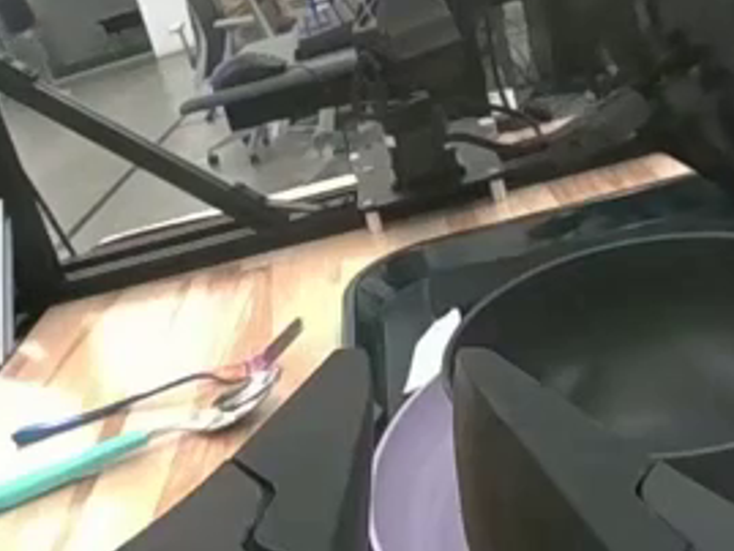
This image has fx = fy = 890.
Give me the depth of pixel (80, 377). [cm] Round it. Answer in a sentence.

Pixel (80, 377) is at a depth of 65 centimetres.

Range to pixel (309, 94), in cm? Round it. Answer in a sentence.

From the viewpoint of this photo, pixel (309, 94) is 125 centimetres away.

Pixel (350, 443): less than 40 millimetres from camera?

no

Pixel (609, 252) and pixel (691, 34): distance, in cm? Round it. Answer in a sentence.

The distance from pixel (609, 252) to pixel (691, 34) is 18 centimetres.

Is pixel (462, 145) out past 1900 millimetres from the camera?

no

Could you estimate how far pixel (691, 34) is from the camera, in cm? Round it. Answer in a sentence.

Measured from the camera, pixel (691, 34) is 49 centimetres away.

